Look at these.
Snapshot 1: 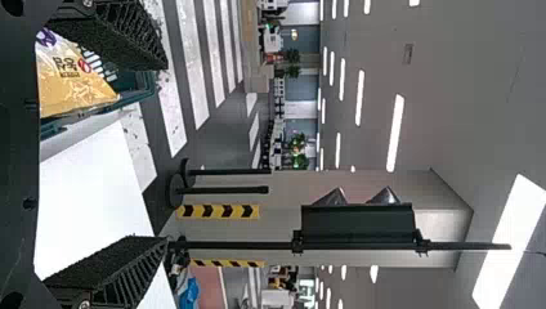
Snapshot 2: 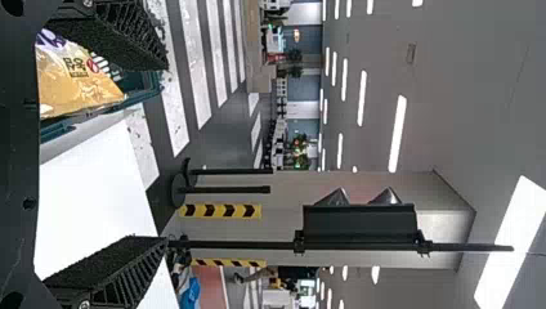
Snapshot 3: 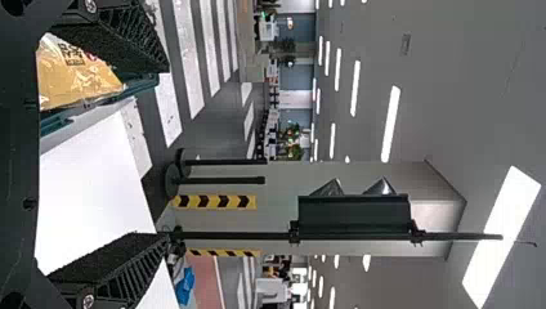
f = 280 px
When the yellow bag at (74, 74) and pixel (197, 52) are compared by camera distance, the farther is pixel (197, 52).
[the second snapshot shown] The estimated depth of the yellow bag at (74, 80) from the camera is 0.26 meters.
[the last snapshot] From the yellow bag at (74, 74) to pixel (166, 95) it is 2.48 meters.
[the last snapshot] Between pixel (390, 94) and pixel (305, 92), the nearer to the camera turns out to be pixel (390, 94).
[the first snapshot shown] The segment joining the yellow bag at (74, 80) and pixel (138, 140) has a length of 1.93 meters.
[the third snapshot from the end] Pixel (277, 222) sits 2.64 meters from the camera.
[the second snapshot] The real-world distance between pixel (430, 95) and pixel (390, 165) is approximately 1.49 meters.
